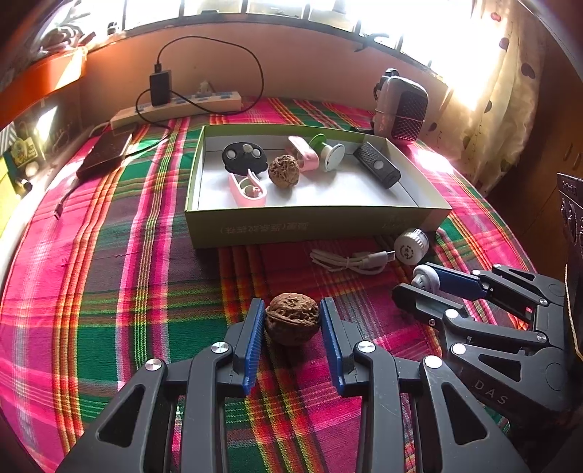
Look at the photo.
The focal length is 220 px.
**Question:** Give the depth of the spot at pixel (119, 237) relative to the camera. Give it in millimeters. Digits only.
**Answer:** 145

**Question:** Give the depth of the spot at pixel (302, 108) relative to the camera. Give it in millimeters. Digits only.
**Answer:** 417

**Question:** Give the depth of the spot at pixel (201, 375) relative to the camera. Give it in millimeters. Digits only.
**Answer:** 61

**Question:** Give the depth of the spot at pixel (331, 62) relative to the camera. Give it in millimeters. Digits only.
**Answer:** 403

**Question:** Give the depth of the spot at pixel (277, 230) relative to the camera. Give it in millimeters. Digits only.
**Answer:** 153

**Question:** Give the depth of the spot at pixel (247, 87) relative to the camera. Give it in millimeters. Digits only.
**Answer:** 416

